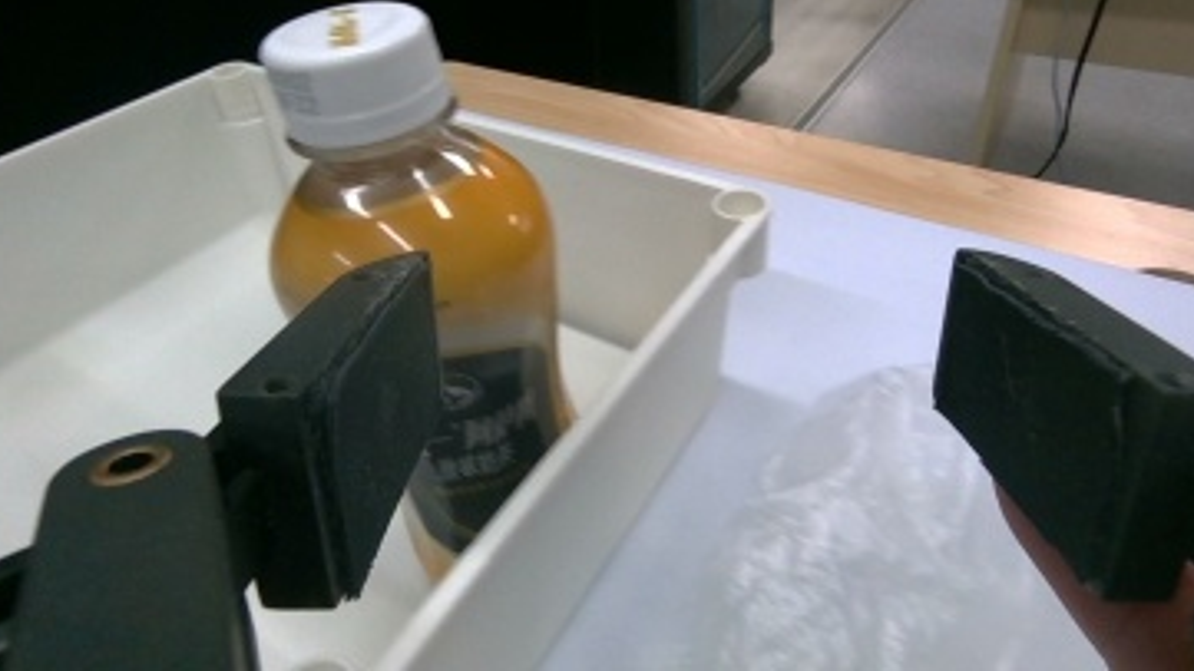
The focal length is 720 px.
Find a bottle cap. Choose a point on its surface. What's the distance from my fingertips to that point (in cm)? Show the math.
Where the fingertips would meet: pixel (706, 328), depth ≈ 11.2 cm
Bottle cap: pixel (352, 57), depth ≈ 12.2 cm
Forward = object depth − fingertip depth = 12.2 − 11.2 = 1.0 cm
Right of the fingertips ≈ -5.9 cm
Down from the fingertips ≈ -4.5 cm
Total distance = √(forward² + right² + down²) = √(1.0² + (-5.9)² + (-4.5)²) = 7.5 cm
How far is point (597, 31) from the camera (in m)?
1.433
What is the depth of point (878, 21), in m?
2.353
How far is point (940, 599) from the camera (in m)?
0.204
